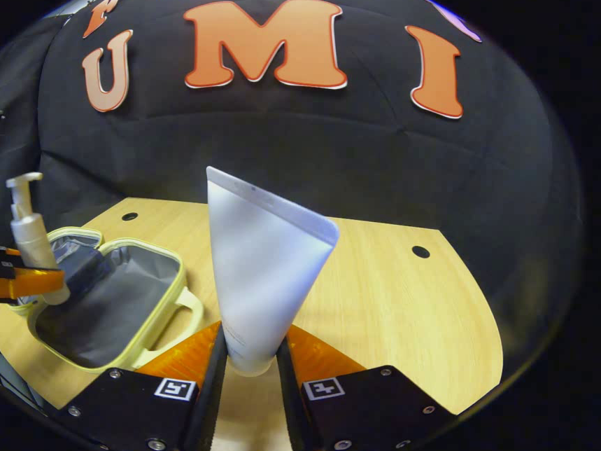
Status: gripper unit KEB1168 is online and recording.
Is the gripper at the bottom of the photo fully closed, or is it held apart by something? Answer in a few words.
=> Held apart, gripping an object
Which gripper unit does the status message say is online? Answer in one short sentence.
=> The gripper unit online is KEB1168.
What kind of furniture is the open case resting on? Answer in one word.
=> Table
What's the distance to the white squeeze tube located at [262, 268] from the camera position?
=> 0.072 m
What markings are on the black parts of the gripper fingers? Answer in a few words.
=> Black-and-white square tags
